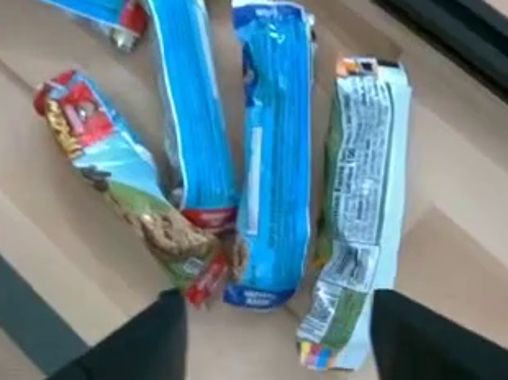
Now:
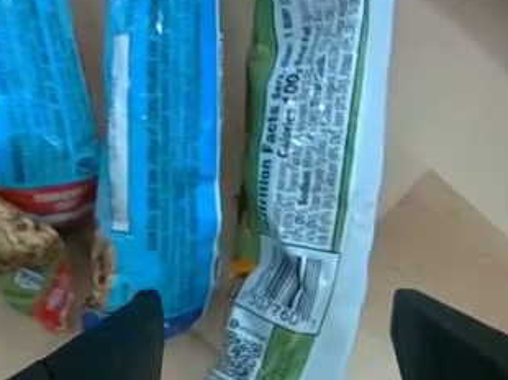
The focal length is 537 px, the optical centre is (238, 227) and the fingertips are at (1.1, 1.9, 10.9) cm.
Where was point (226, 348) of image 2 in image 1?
[314, 303]
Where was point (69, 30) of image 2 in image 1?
[223, 124]
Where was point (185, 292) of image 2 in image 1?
[287, 274]
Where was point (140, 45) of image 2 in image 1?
[268, 133]
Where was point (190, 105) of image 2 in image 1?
[294, 165]
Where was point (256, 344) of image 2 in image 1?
[331, 300]
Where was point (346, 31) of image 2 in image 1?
[382, 125]
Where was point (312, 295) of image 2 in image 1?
[365, 269]
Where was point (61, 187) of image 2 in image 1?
[217, 210]
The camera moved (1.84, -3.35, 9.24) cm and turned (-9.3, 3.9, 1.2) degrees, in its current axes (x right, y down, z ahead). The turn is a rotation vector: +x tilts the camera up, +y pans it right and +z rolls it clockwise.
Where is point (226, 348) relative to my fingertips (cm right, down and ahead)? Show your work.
In image 1: (314, 303)
Lens distortion: small
Without the rotation = (314, 303) rotated by (9.3, -3.9, -1.2) degrees = (277, 214)
Shift in y = 214 - 348 = -134 px
Pixels from centre = 214 - 227 = -13 px
Depth = (focal length * move down - pixels from centre * move ahead) / shift = (537 * (-3.35) - (-13) * 9.24) / (-134) = (-1798.95 - (-120.12)) / (-134) = -1678.83 / (-134) = 12.5 cm
Right of the camera = (x - centre x) * depth / focal length = (226 - 238) * 12.5 / 537 = -0.3 cm
Down from the camera = (y - centre y) * depth / focal length = (348 - 227) * 12.5 / 537 = 2.8 cm
From the fingertips = (right, down, depth) - fingertips = (-0.3, 2.8, 12.5) - (1.1, 1.9, 10.9) = (-1.4, 0.9, 1.6) cm
If I closed now, would that point be between the fingertips? maybe
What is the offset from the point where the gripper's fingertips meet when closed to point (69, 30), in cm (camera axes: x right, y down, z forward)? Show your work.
In image 1: (223, 124)
Lens distortion: small
Without the rotation = (223, 124) rotated by (9.3, -3.9, -1.2) degrees = (181, 30)
Shift in x = 181 - 69 = 112 px
Pixels from centre = 181 - 238 = -57 px
Depth = (focal length * move right - pixels from centre * move ahead) / shift = (537 * 1.84 - (-57) * 9.24) / 112 = (988.08 - (-526.68)) / 112 = 1514.76 / 112 = 13.5 cm
Right of the camera = (x - centre x) * depth / focal length = (69 - 238) * 13.5 / 537 = -4.2 cm
Down from the camera = (y - centre y) * depth / focal length = (30 - 227) * 13.5 / 537 = -5.0 cm
From the fingertips = (right, down, depth) - fingertips = (-4.2, -5.0, 13.5) - (1.1, 1.9, 10.9) = (-5.3, -6.9, 2.6) cm
If I closed now, would that point be between the fingertips? no
